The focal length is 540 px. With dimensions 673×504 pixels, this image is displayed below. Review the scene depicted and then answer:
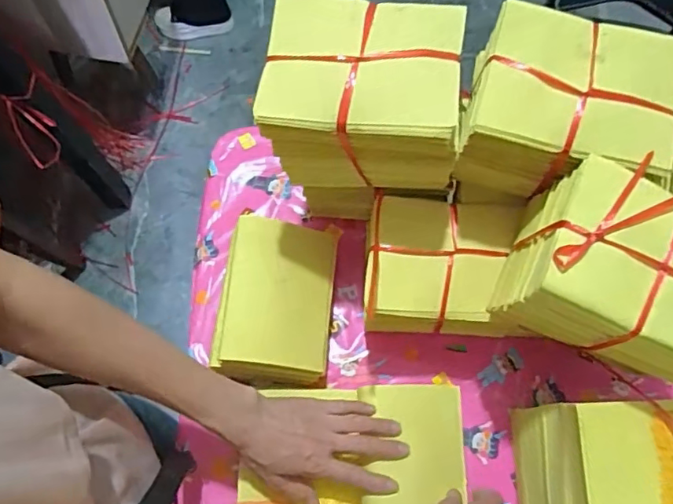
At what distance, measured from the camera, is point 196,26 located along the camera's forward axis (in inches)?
63.90

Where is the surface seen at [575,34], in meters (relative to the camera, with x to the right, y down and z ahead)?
(0.199, -0.180, 0.445)

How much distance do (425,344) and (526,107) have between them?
0.30m

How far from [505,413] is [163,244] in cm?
108.9

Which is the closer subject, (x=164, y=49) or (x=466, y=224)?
(x=466, y=224)

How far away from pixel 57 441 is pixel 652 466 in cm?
45.9

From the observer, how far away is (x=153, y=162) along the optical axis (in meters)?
1.54

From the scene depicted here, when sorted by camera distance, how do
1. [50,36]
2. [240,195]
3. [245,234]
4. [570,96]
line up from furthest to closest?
[50,36], [240,195], [245,234], [570,96]

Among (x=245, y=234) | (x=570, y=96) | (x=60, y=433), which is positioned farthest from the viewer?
(x=245, y=234)

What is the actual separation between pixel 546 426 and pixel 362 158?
0.31 meters

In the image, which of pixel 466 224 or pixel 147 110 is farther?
pixel 147 110

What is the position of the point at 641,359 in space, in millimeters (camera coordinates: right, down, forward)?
(253, 90, 428)

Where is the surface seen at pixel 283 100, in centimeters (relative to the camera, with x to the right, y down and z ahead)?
(-4.3, -12.3, 44.5)

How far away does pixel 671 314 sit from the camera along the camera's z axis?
0.38 metres

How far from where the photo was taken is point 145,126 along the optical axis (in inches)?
61.70

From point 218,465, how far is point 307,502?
11.8cm

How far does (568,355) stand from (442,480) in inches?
8.57

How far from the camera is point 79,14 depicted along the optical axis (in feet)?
3.89

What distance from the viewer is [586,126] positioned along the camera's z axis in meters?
0.42

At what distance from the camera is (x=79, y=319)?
38.9 centimetres

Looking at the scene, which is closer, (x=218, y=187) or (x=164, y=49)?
(x=218, y=187)

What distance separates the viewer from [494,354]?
621mm

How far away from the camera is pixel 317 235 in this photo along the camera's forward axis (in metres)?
0.61
